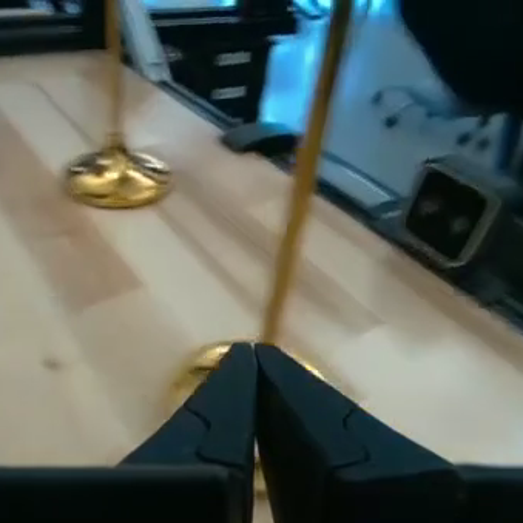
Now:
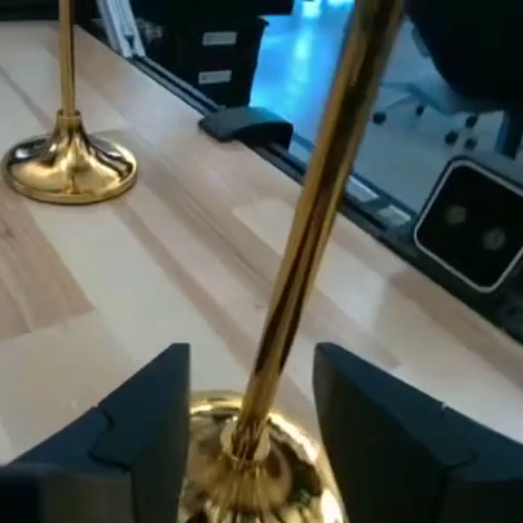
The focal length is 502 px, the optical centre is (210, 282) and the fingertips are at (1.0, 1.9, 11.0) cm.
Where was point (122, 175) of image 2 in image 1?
[159, 183]
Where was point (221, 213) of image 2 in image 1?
[238, 211]
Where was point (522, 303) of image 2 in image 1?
[486, 275]
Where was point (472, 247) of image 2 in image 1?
[446, 232]
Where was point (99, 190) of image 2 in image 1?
[140, 196]
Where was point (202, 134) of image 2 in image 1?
[223, 148]
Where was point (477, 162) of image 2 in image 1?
[446, 164]
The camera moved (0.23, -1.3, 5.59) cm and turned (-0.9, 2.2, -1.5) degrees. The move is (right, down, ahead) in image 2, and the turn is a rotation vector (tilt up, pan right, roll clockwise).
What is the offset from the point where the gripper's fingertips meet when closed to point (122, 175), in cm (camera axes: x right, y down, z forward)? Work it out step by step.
Match in image 1: (159, 183)
Lens distortion: small
Corrected for the turn = (159, 183) rotated by (0.9, -2.2, 1.5) degrees = (142, 173)
Shift in x = 142 - 122 = 20 px
Pixels from centre = 142 - 210 = -68 px
Depth = (focal length * move right - pixels from centre * move ahead) / shift = (502 * 0.23 - (-68) * 5.59) / 20 = (115.46 - (-380.12)) / 20 = 495.58 / 20 = 24.8 cm
Right of the camera = (x - centre x) * depth / focal length = (122 - 210) * 24.8 / 502 = -4.3 cm
Down from the camera = (y - centre y) * depth / focal length = (175 - 282) * 24.8 / 502 = -5.3 cm
From the fingertips = (right, down, depth) - fingertips = (-4.3, -5.3, 24.8) - (1.0, 1.9, 11.0) = (-5.3, -7.2, 13.8) cm
Between the fingers? no
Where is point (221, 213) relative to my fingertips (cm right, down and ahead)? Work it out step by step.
Match in image 1: (238, 211)
Lens distortion: small
Corrected for the turn = (238, 211) rotated by (0.9, -2.2, 1.5) degrees = (221, 204)
Shift in y = 204 - 213 = -9 px, too small to triangulate
Estimated depth: about 25.3 cm
Right of the camera = (x - centre x) * depth / focal length = (221 - 210) * 25.3 / 502 = 0.6 cm
Down from the camera = (y - centre y) * depth / focal length = (213 - 282) * 25.3 / 502 = -3.5 cm
From the fingertips = (right, down, depth) - fingertips = (0.6, -3.5, 25.3) - (1.0, 1.9, 11.0) = (-0.4, -5.4, 14.3) cm
Between the fingers? no
